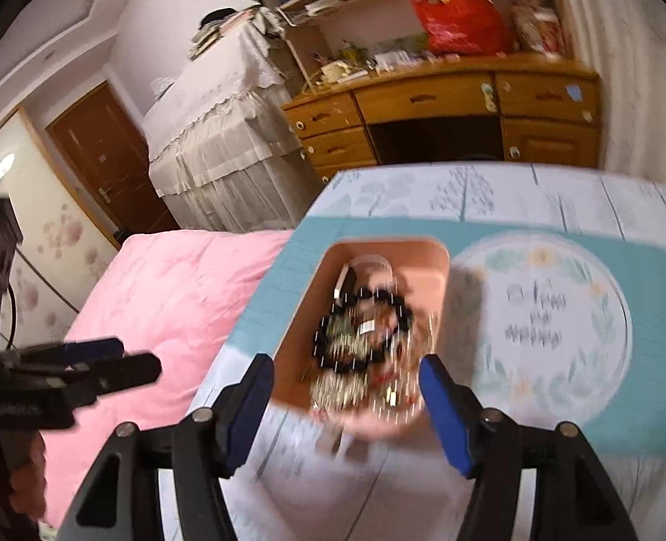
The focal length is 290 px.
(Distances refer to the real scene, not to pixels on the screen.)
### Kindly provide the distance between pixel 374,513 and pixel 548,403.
Roughly 15.3 cm.

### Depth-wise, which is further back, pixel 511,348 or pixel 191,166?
Pixel 191,166 is the more distant one.

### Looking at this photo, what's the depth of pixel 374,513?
Depth: 14.8 cm.

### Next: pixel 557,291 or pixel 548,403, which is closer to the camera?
Pixel 548,403, it seems.

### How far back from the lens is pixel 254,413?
That's 8.8 cm.

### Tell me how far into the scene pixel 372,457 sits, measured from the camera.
Close to 18.1 cm.

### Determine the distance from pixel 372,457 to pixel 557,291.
Close to 21.6 cm.

